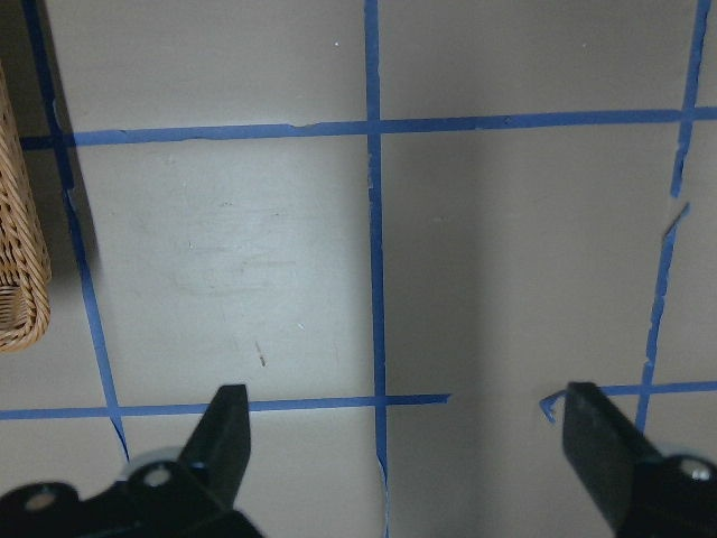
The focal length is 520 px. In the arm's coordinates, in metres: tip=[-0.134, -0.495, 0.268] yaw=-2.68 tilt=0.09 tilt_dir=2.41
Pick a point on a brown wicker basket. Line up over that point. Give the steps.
Brown wicker basket: pixel (24, 249)
Spot straight below the gripper: (377, 218)
Gap right in the image ≈ -0.246 m
Gap up in the image ≈ -0.005 m
Image right, in the arm's axes = (cos(yaw), sin(yaw)) = (cos(-2.68), sin(-2.68)) = (-0.895, -0.445)
Image up, in the arm's axes = (-sin(yaw), cos(yaw)) = (0.445, -0.895)
Move = gap right × image right + gap up × image up = -0.246 × (-0.895, -0.445) + (-0.005) × (0.445, -0.895) = (0.218, 0.114) m
Target = tip + move = (-0.134, -0.495) + (0.218, 0.114) = (0.084, -0.381) m
Distance to move = √(0.218² + 0.114²) = 0.246 m
Lined up already (within 0.02 m)? 0.246 ≥ 0.02, so no
